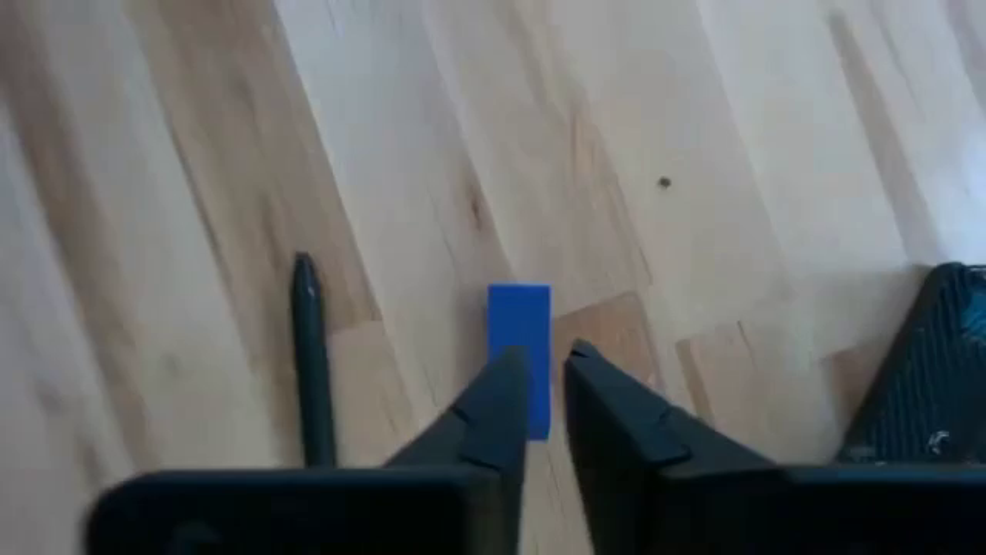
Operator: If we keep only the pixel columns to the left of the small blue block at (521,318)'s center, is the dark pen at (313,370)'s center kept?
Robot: Yes
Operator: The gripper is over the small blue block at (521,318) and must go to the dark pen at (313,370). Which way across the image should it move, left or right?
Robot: Left
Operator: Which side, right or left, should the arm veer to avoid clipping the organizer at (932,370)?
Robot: Left
